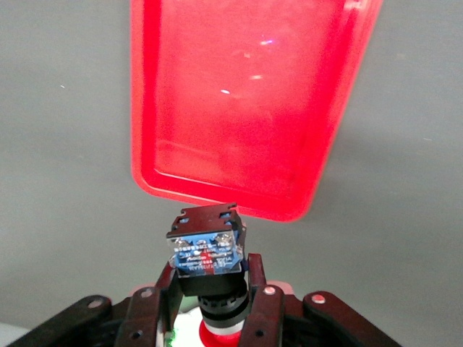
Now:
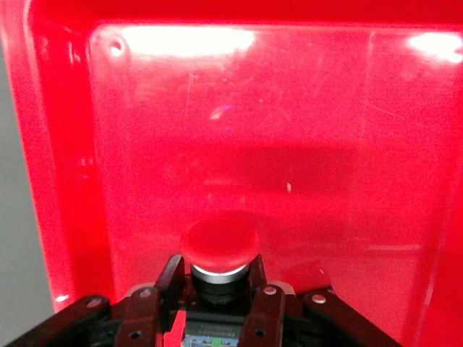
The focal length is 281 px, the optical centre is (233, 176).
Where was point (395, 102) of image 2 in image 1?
[304, 15]
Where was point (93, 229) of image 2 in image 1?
[152, 60]
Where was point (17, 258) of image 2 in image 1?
[111, 73]
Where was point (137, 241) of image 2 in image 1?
[171, 73]
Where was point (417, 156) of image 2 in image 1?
[313, 47]
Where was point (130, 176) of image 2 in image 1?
[173, 36]
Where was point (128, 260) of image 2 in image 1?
[165, 83]
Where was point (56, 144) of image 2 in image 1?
[144, 10]
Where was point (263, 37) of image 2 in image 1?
out of view
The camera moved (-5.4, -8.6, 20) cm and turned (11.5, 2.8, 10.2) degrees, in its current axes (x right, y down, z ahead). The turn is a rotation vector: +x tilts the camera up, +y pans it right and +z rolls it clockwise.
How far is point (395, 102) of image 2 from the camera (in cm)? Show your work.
Match in image 1: (304, 15)
Lens distortion: small
With the camera's turn undone = (304, 15) rotated by (-11.5, -2.8, -10.2) degrees = (262, 76)
Shift in x = 262 − 395 = -133 px
Pixels from centre = 262 − 233 = 29 px
Depth = (focal length × move right − pixels from centre × move ahead) / shift = (281 × (-5.4) − 29 × 20) / (-133) = (-1517.4 − 580) / (-133) = -2097.4 / (-133) = 15.8 cm
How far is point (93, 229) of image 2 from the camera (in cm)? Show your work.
Match in image 1: (152, 60)
Lens distortion: small
With the camera's turn undone = (152, 60) rotated by (-11.5, -2.8, -10.2) degrees = (128, 136)
Shift in y = 136 − 229 = -93 px
Pixels from centre = 136 − 176 = -40 px
Depth = (focal length × move down − pixels from centre × move ahead) / shift = (281 × (-8.6) − (-40) × 20) / (-93) = (-2416.6 − (-800)) / (-93) = -1616.6 / (-93) = 17.4 cm
